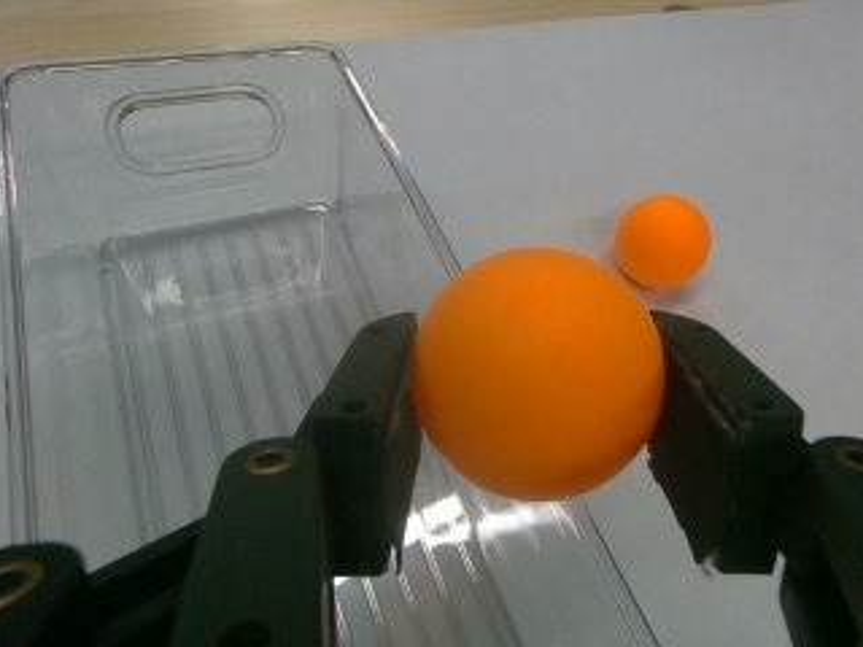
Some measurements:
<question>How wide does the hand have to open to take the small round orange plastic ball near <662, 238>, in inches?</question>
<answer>It's about 1.5 in across.</answer>
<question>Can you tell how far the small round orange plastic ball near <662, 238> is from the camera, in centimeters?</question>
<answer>That's 23.7 cm.</answer>
